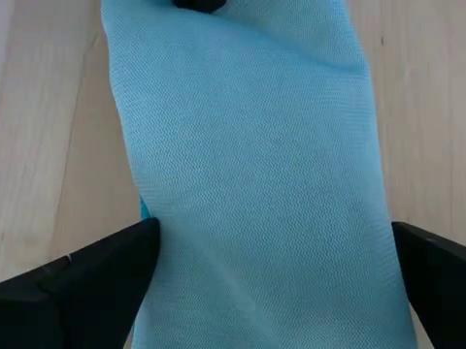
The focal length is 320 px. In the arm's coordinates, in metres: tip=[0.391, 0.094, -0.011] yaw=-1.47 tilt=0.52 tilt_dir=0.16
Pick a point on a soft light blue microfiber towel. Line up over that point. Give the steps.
Soft light blue microfiber towel: pixel (241, 81)
Where the gripper would land: (271, 232)
Offset right in the picture ≈ -0.010 m
Offset up in the picture ≈ 0.048 m
Picture right, in the arm's axes = (cos(yaw), sin(yaw)) = (cos(-1.47), sin(-1.47)) = (0.101, -0.995)
Picture up, in the arm's axes = (-sin(yaw), cos(yaw)) = (0.995, 0.101)
Move = offset right × picture right + offset up × picture up = -0.010 × (0.101, -0.995) + 0.048 × (0.995, 0.101) = (0.047, 0.015) m
Goal = tip + move = (0.391, 0.094) + (0.047, 0.015) = (0.438, 0.109) m
Distance to move = √(0.047² + 0.015²) = 0.049 m
Lined up already (within 0.02 m)? 0.049 ≥ 0.02, so no
